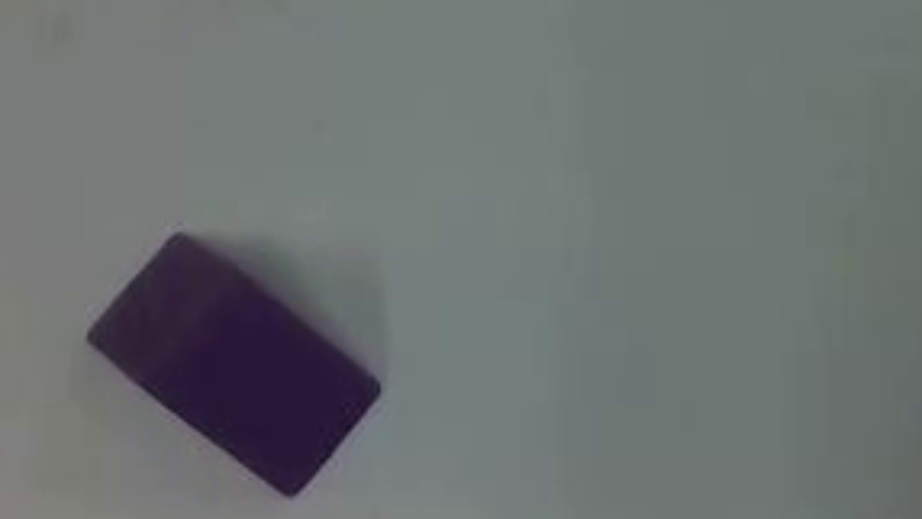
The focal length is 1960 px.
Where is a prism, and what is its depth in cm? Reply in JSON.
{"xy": [236, 359], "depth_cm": 38.1}
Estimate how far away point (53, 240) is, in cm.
42.4
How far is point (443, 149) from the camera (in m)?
0.426
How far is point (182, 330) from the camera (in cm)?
38.0
